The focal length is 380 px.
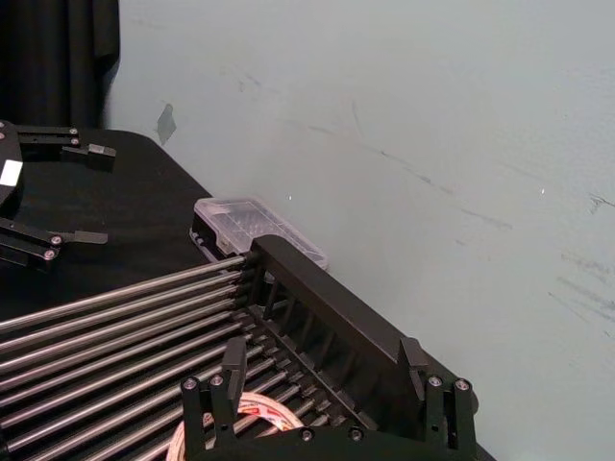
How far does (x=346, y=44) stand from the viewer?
0.376m

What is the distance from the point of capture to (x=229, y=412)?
0.145 m

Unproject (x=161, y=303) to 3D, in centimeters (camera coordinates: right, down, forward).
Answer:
(-11.5, 5.3, 29.4)

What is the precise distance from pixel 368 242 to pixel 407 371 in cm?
23.4

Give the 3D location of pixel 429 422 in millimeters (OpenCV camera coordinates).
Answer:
(45, 71, 143)

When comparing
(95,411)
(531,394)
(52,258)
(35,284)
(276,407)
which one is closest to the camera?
(52,258)

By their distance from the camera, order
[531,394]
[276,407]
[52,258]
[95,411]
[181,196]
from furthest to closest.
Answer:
[181,196]
[531,394]
[276,407]
[95,411]
[52,258]

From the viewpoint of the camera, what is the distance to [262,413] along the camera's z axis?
0.896 feet

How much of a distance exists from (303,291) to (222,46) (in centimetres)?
39.5

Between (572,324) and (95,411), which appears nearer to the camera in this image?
(95,411)

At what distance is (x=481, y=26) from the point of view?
28.6cm

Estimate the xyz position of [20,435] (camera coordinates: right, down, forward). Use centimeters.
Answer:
(-16.9, 11.7, 22.0)

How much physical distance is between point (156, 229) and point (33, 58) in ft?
1.896

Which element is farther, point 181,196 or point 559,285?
point 181,196

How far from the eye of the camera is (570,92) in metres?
0.254

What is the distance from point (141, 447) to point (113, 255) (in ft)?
0.729

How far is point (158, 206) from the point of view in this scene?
516 millimetres

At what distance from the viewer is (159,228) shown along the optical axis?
47.1 centimetres

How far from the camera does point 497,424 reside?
324 millimetres

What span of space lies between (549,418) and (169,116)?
67.7 centimetres

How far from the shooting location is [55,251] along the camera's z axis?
0.709ft

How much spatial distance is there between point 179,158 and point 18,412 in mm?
507

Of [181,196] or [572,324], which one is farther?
[181,196]
